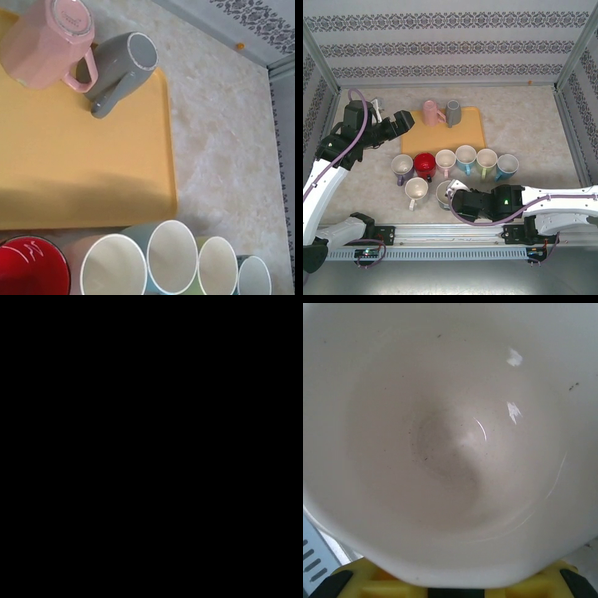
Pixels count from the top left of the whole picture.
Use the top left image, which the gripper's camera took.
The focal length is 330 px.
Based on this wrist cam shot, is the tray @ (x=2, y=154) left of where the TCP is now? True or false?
True
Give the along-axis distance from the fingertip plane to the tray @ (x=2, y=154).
~271 mm
